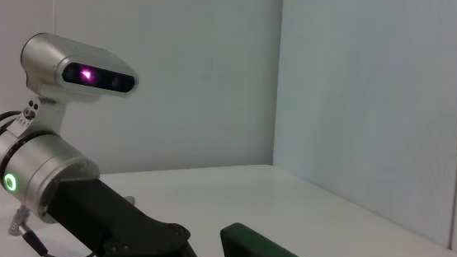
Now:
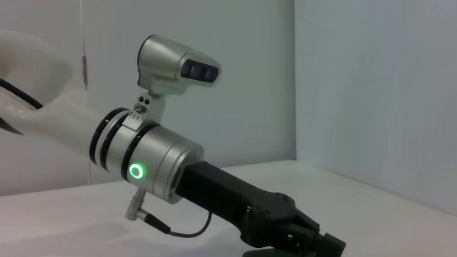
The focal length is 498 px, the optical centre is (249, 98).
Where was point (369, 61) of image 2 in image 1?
[354, 69]
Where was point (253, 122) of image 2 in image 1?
[230, 122]
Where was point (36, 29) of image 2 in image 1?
[1, 8]
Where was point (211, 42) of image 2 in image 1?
[191, 36]
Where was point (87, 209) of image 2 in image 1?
hidden
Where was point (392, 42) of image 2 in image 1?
[379, 52]
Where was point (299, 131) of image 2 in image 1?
[277, 135]
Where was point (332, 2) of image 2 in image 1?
[320, 4]
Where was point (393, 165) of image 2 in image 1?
[370, 181]
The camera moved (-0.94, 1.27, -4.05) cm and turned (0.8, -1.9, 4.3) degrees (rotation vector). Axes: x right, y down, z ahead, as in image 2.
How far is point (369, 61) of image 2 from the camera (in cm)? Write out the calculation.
In image 1: (354, 69)
Lens distortion: small
Without the rotation = (354, 69) rotated by (-0.8, 1.9, -4.3) degrees = (369, 67)
Shift in y = 67 - 61 = 6 px, too small to triangulate
Estimated depth ≈ 74.3 cm
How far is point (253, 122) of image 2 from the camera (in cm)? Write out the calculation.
In image 1: (230, 122)
Lens distortion: small
Without the rotation = (230, 122) rotated by (-0.8, 1.9, -4.3) degrees = (249, 130)
Shift in y = 130 - 122 = 8 px, too small to triangulate
Estimated depth ≈ 92.3 cm
